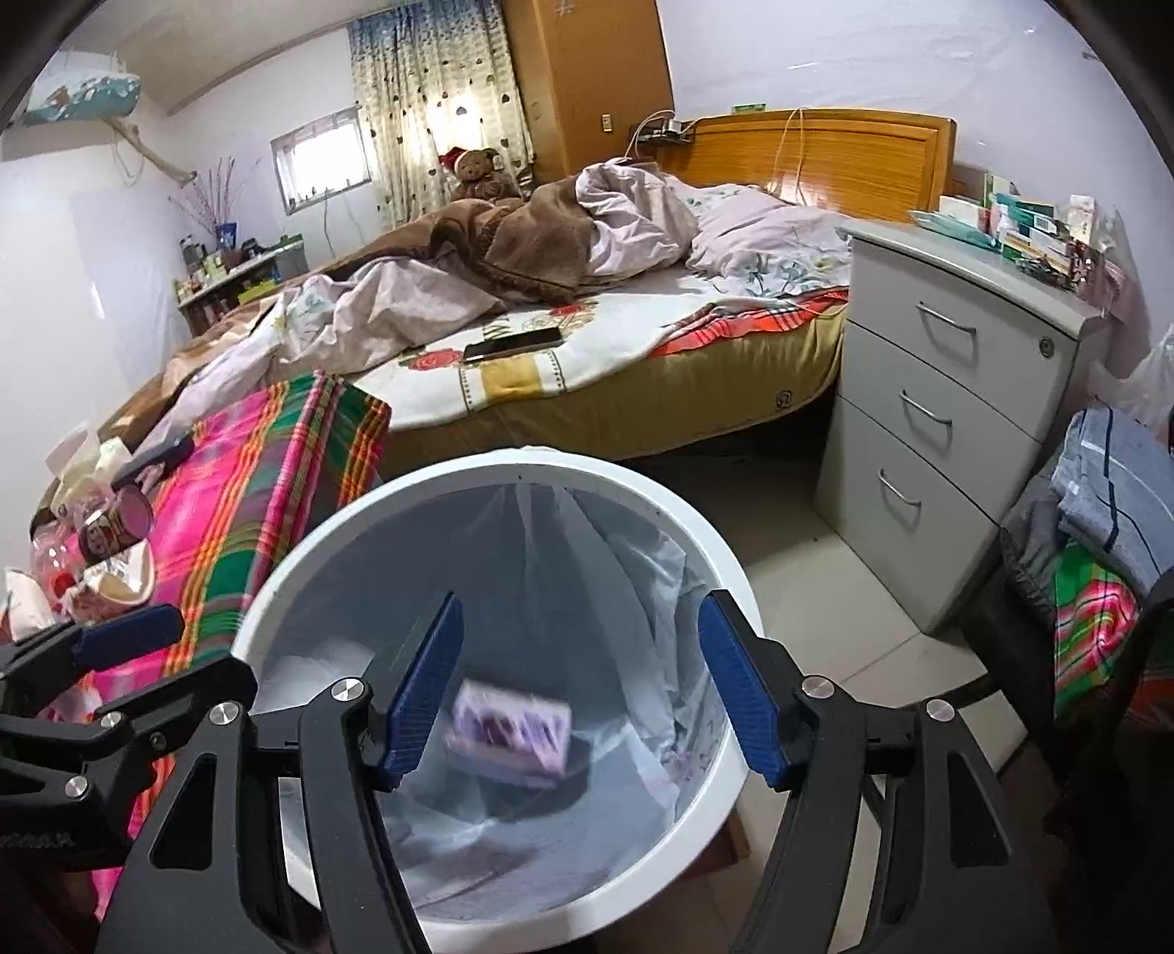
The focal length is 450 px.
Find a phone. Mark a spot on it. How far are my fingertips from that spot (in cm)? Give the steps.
Where the fingertips would meet: pixel (578, 611), depth ≈ 12.9 cm
Phone: pixel (540, 339), depth ≈ 67.8 cm
Ahead = object depth − fingertip depth = 67.8 − 12.9 = 54.9 cm
Right of the fingertips ≈ -5.5 cm
Down from the fingertips ≈ -26.6 cm
Distance = √(ahead² + right² + down²) = √(54.9² + (-5.5)² + (-26.6)²) = 61.3 cm
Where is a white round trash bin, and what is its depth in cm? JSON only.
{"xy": [580, 571], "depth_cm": 26.2}
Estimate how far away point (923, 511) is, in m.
0.537
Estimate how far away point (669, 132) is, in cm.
130.9
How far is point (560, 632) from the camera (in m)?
0.280
